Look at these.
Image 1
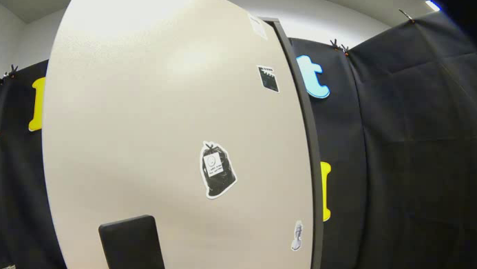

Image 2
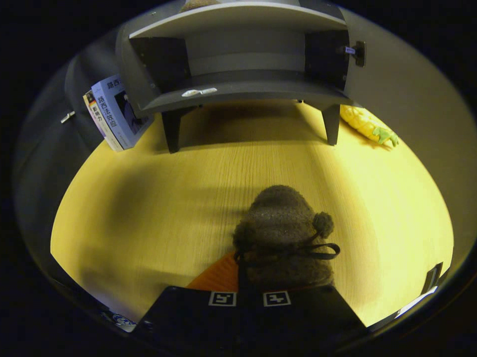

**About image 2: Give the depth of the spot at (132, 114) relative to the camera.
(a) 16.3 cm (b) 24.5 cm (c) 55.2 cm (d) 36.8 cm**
d

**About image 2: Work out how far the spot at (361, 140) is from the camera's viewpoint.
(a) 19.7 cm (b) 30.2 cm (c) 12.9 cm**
b

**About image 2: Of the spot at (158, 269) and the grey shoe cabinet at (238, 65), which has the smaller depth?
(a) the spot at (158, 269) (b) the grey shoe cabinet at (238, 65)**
a

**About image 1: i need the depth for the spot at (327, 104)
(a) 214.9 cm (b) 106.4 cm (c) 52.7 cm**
b

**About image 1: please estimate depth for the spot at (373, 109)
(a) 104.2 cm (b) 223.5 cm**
a

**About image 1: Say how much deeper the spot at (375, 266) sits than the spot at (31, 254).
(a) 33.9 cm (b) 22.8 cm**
a

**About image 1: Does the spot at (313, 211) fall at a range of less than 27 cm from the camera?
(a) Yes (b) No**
b

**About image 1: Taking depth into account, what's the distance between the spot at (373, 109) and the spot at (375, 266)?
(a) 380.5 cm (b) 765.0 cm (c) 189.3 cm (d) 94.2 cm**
d

